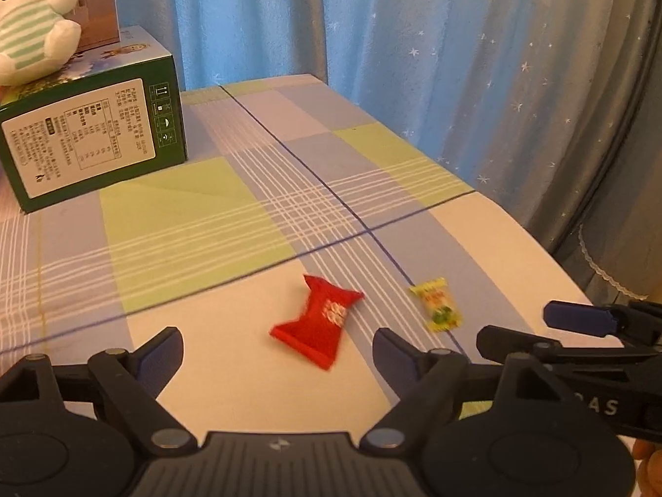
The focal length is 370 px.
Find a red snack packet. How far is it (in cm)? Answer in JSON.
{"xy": [314, 335], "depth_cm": 24.1}
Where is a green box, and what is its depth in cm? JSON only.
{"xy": [84, 128], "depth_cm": 31.9}
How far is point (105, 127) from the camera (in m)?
0.330
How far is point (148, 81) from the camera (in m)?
0.322
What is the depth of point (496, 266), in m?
0.302
